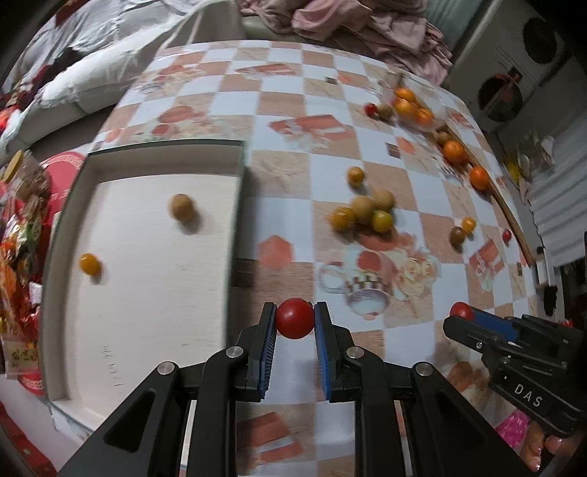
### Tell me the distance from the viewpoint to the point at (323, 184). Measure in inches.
9.0 in

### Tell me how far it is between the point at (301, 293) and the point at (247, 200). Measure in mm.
102 mm

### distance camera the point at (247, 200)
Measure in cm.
21.2 cm

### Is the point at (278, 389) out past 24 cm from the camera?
No

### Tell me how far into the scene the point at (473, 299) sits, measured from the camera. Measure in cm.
21.6 cm

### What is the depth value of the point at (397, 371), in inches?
2.8 in

